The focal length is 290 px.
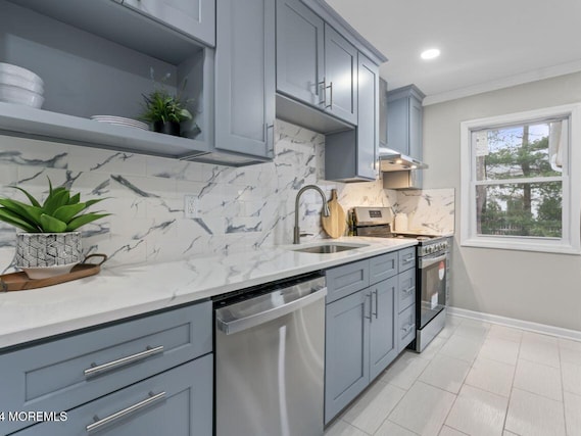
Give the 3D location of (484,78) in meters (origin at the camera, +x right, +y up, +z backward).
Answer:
(2.00, 1.44, -2.96)

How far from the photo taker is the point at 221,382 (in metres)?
1.00

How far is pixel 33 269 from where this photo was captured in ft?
3.14

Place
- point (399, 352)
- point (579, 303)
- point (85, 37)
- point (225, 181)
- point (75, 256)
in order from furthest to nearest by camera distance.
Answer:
1. point (579, 303)
2. point (399, 352)
3. point (225, 181)
4. point (85, 37)
5. point (75, 256)

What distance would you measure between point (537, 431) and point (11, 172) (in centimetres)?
278

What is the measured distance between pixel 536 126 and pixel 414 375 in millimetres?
2781

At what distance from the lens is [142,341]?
0.81m

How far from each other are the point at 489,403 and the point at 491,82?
9.87 ft

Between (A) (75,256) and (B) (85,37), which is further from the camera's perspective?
(B) (85,37)

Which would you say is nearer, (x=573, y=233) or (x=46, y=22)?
(x=46, y=22)

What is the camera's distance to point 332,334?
1.52 m

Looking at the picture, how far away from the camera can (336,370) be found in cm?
156

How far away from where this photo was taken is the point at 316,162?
2454 mm

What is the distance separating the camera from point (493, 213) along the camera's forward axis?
10.5 ft

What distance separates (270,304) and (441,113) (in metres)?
3.31

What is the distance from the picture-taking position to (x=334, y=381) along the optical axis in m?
1.55

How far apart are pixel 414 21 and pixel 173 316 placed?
2.43 metres

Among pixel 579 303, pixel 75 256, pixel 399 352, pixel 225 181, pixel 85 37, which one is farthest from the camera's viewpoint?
pixel 579 303

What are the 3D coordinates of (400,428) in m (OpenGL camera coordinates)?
(0.61, -1.16, -1.59)

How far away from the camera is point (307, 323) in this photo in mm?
1344

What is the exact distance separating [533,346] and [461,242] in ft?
3.76

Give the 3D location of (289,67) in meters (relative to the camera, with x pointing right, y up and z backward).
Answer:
(0.00, 0.88, -1.70)
